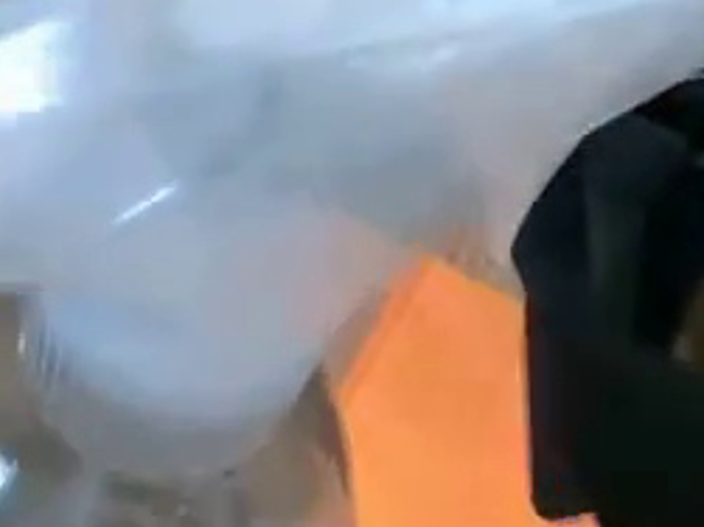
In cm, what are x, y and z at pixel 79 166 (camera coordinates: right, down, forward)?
(-2.8, -1.0, 9.1)

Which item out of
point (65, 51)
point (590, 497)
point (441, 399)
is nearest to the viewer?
point (65, 51)

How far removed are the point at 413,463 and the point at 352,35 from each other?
26.4 cm

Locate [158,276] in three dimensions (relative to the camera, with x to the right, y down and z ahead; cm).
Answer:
(-2.2, 0.1, 10.3)

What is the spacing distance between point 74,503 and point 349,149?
0.068 metres

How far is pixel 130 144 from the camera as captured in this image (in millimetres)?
91

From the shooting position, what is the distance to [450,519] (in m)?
0.332

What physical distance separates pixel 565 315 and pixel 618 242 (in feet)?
0.081

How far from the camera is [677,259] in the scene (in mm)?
249

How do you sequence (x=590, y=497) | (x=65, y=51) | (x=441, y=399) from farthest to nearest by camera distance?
(x=441, y=399) > (x=590, y=497) > (x=65, y=51)

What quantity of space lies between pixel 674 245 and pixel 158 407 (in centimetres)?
17.3

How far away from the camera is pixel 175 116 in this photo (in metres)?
0.090

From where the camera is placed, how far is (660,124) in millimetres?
253

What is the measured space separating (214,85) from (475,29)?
2.7 centimetres

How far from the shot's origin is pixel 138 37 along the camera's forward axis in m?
0.088

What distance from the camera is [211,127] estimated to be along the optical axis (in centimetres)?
9.2

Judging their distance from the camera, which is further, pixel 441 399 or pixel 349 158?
pixel 441 399

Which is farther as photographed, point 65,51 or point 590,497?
point 590,497

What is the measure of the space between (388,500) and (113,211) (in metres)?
0.251

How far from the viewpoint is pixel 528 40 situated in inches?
3.85

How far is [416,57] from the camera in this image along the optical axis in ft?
0.307

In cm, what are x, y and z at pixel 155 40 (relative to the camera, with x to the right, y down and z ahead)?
(-2.0, -2.2, 8.8)

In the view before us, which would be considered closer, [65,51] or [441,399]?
[65,51]
